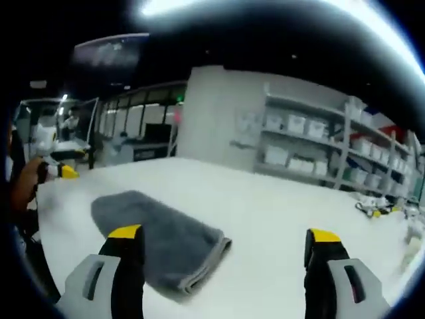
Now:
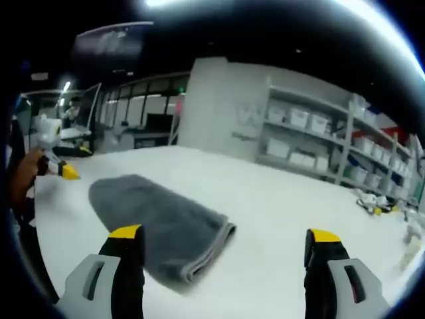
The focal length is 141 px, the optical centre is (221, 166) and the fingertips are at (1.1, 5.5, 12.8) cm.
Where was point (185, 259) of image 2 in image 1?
[183, 273]
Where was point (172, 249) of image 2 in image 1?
[171, 264]
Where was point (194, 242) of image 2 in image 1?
[191, 257]
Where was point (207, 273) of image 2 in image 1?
[204, 285]
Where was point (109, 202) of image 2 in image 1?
[110, 220]
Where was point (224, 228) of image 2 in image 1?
[220, 243]
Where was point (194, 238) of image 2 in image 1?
[191, 254]
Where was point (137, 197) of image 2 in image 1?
[136, 214]
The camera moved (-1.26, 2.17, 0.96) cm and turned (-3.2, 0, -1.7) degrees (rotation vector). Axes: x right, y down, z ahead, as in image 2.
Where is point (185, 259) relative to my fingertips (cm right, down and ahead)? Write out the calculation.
In image 1: (183, 273)
Lens distortion: too large to triangulate
Depth ≈ 15.8 cm
Right of the camera ≈ -4.9 cm
Down from the camera ≈ 12.8 cm
From the fingertips = (right, down, depth) - fingertips = (-4.9, 12.8, 15.8) - (1.1, 5.5, 12.8) = (-6.0, 7.3, 3.0) cm
If I closed now, would that point be between the fingertips? no
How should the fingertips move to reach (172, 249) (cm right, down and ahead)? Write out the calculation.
In image 1: (171, 264)
Lens distortion: too large to triangulate
Depth ≈ 17.2 cm
Right of the camera ≈ -7.1 cm
Down from the camera ≈ 12.3 cm
From the fingertips = (right, down, depth) - fingertips = (-7.1, 12.3, 17.2) - (1.1, 5.5, 12.8) = (-8.2, 6.8, 4.4) cm
If I closed now, would that point be between the fingertips? no
